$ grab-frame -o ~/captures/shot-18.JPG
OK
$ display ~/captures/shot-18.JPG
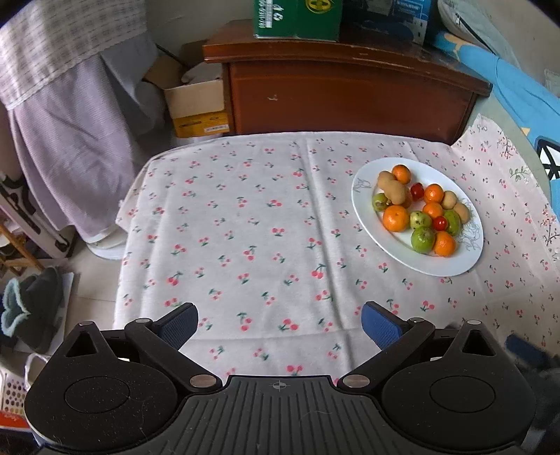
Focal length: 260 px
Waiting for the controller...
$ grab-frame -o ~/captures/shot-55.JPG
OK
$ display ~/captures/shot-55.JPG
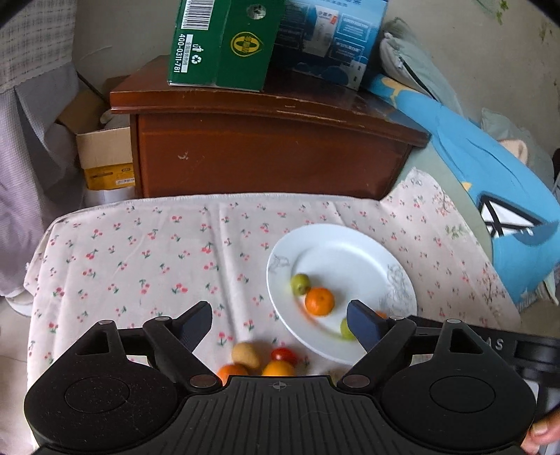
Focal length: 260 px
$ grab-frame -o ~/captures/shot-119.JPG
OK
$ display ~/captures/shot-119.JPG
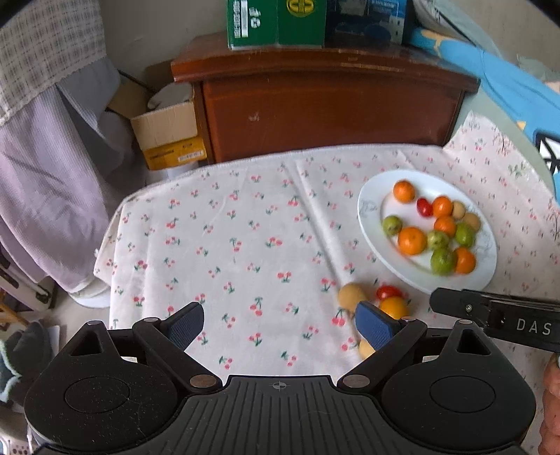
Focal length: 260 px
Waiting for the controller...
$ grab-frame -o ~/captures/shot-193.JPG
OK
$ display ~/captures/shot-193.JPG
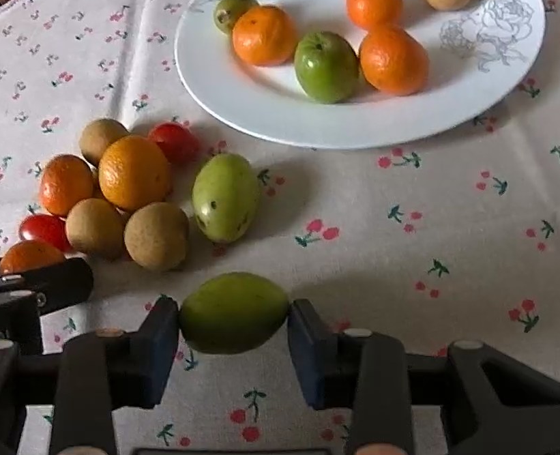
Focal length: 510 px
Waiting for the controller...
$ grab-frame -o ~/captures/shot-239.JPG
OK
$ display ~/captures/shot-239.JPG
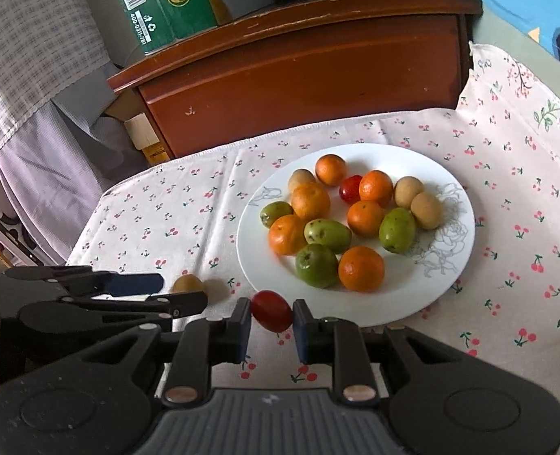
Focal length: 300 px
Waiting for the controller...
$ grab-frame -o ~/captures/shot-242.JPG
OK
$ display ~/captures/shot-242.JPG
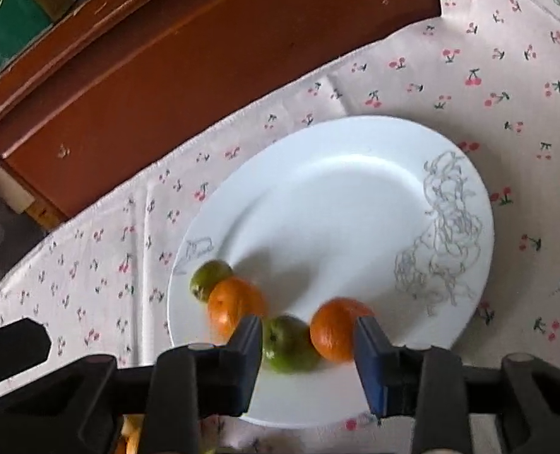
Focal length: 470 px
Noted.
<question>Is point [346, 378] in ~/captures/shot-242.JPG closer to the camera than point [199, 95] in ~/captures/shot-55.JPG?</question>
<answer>yes</answer>
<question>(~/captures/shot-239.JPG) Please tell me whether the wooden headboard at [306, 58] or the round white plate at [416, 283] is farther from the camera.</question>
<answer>the wooden headboard</answer>
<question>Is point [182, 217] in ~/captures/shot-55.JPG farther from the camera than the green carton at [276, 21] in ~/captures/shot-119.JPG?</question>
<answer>yes</answer>
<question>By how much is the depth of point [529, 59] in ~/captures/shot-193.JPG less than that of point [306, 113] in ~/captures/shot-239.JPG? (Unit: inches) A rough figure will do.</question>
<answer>7 in</answer>
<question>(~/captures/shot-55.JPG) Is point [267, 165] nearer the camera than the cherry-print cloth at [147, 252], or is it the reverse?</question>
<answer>the cherry-print cloth at [147, 252]</answer>
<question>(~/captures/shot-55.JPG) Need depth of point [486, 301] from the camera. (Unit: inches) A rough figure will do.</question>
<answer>roughly 11 in</answer>
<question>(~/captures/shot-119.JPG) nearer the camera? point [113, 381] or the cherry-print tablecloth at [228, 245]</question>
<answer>point [113, 381]</answer>
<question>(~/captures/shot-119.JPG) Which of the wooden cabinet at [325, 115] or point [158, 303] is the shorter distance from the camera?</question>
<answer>point [158, 303]</answer>
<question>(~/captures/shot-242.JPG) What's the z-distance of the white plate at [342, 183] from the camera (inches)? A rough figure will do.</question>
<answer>roughly 12 in</answer>
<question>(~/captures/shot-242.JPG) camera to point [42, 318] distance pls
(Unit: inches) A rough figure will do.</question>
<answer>roughly 16 in</answer>
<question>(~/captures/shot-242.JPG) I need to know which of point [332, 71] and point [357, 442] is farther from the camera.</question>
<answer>point [332, 71]</answer>
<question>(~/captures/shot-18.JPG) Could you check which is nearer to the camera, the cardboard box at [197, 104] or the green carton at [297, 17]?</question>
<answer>the green carton</answer>
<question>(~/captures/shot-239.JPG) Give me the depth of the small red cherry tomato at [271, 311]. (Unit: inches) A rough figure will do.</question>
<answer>roughly 5 in</answer>
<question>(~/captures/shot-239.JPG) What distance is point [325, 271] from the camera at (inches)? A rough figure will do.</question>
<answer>roughly 8 in</answer>
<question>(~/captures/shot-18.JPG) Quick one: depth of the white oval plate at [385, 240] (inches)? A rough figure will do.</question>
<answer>roughly 11 in</answer>
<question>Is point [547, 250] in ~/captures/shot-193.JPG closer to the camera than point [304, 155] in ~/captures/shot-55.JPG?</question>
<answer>yes</answer>
